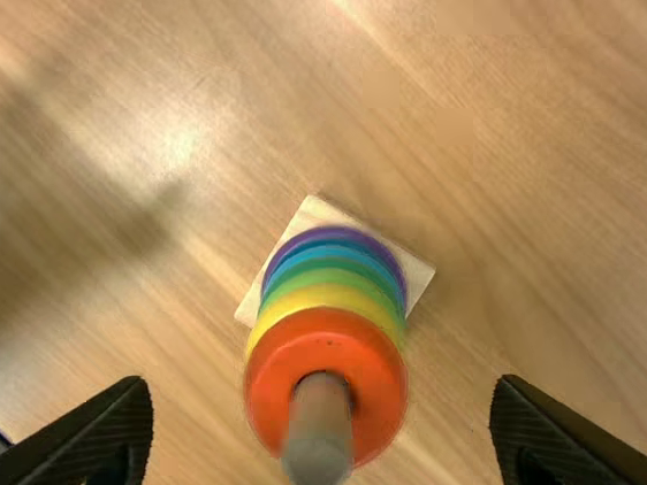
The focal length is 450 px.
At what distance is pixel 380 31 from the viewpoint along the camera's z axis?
0.256 metres

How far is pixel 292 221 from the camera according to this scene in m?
0.251

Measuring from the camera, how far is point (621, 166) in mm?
259

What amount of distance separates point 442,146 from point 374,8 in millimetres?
88

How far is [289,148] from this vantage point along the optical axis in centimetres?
26.4

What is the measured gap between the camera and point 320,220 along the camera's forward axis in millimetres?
248

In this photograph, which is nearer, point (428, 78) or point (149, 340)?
point (428, 78)

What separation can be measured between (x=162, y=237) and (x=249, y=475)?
0.161 m

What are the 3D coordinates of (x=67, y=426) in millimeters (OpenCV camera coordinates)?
(-40, 29, 70)

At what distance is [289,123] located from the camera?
26.3 cm

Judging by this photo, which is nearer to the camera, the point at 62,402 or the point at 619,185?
the point at 619,185

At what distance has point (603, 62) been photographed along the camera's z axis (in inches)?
9.97

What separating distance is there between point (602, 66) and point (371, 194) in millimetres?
151

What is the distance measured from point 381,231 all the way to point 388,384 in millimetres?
156

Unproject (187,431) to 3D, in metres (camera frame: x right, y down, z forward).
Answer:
(-0.087, 0.121, 0.283)

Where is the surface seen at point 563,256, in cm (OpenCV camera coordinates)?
(14.3, 0.9, 26.5)

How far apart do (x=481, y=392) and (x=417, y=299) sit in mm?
79

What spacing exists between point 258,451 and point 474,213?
7.84 inches

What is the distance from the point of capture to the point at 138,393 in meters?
0.090

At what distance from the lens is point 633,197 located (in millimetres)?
260
